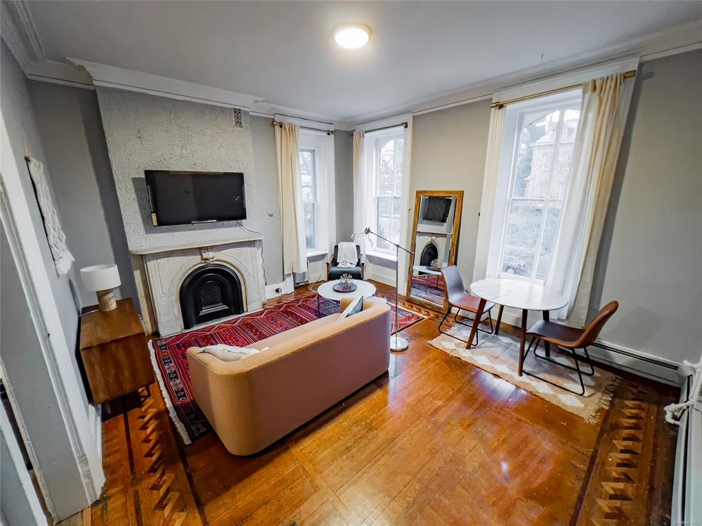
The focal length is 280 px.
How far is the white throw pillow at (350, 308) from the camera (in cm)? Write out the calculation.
Edge pixels: (361, 296), (339, 320)
Real size ≈ 27.6 cm
Apparent size = √((361 − 339)² + (320 − 296)²) = 33 px
Distance from the camera = focal length × real size ÷ apparent size = 280 × 27.6 ÷ 33 = 234.2 cm
